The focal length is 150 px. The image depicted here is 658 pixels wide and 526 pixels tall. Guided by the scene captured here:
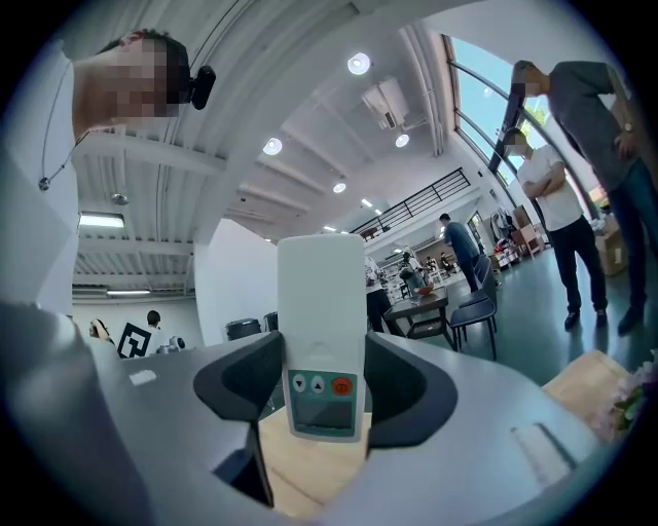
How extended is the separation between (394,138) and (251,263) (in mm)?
6578

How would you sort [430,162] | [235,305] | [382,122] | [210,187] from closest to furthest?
1. [210,187]
2. [235,305]
3. [382,122]
4. [430,162]

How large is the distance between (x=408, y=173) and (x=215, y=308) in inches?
282.28

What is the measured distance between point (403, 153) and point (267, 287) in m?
6.95

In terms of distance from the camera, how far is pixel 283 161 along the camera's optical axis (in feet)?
16.69

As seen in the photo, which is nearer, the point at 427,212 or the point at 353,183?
the point at 427,212

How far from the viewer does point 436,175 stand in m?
4.62

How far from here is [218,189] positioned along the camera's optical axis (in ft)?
4.57

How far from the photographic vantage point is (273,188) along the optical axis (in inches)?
247.35

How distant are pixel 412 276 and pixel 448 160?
194.42 inches

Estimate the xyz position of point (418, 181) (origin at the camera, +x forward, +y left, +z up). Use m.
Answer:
(5.052, -3.526, 2.978)

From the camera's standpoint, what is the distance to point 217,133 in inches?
38.91

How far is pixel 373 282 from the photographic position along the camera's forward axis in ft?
6.29

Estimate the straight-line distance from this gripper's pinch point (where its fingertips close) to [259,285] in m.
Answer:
3.72

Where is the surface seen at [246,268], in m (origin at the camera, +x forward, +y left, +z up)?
(3.322, 1.838, -0.216)

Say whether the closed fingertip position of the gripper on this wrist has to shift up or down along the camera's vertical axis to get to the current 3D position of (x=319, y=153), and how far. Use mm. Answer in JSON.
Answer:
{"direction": "up", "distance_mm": 3852}

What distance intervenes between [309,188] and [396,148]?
4.14 metres

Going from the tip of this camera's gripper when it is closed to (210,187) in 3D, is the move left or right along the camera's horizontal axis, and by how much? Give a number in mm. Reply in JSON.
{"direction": "left", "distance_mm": 1298}

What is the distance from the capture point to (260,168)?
203.57 inches

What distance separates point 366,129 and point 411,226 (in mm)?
3810

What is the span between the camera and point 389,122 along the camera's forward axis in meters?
3.15

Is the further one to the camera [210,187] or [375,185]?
[375,185]

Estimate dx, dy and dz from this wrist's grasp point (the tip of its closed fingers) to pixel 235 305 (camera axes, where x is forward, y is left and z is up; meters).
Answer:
(2.645, 1.782, -0.866)

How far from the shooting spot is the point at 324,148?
4925mm

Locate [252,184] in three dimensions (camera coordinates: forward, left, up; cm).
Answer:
(572.4, 307.1, 310.8)

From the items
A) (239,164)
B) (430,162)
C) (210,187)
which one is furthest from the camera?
(430,162)

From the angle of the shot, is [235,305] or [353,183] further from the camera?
[353,183]
